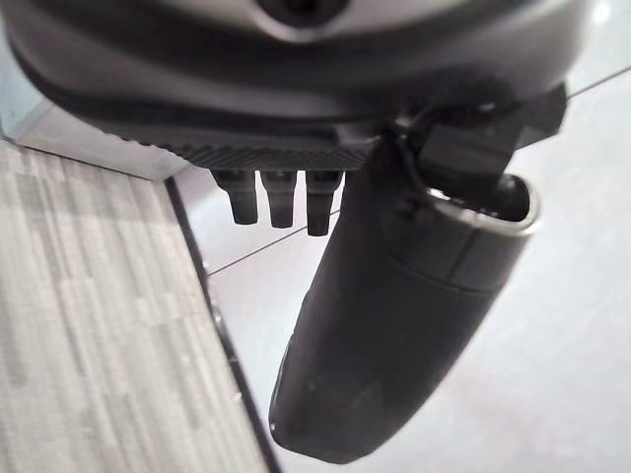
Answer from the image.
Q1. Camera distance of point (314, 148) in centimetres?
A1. Roughly 6.1 cm

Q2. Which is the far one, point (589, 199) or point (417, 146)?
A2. Point (589, 199)

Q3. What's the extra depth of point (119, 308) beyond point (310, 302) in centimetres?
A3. Roughly 75.2 cm

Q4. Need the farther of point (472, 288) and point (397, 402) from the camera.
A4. Point (397, 402)

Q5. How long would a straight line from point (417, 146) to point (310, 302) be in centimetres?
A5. Roughly 5.4 cm

